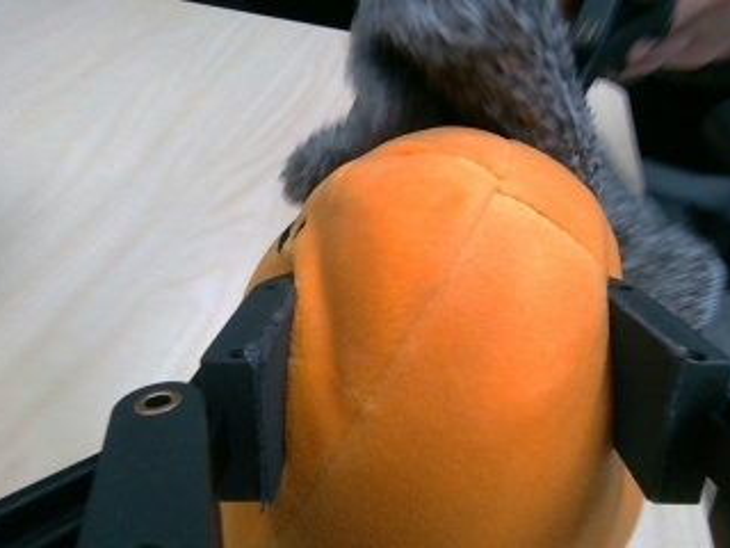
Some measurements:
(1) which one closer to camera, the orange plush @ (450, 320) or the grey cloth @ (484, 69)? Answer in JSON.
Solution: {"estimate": "orange plush"}
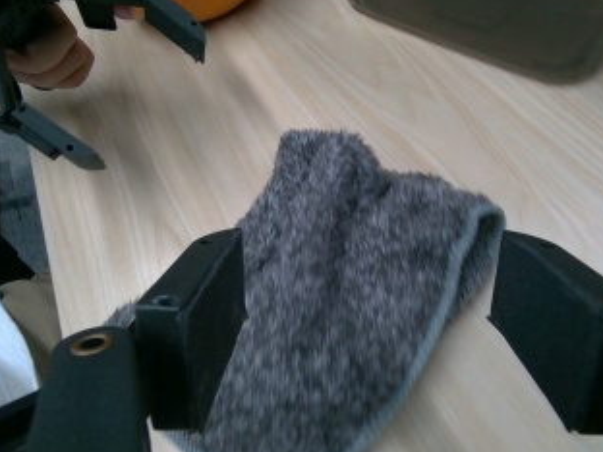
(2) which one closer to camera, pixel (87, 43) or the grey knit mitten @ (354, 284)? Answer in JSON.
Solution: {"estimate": "grey knit mitten @ (354, 284)"}
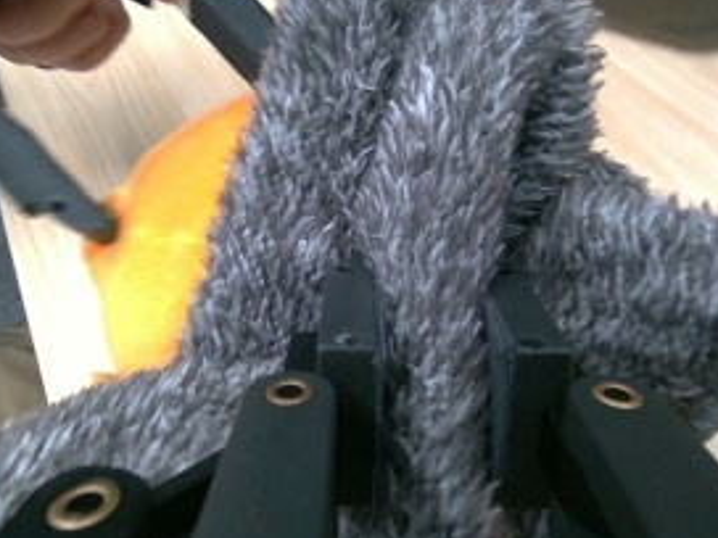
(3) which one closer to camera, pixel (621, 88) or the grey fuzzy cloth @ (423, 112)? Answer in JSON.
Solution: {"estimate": "grey fuzzy cloth @ (423, 112)"}
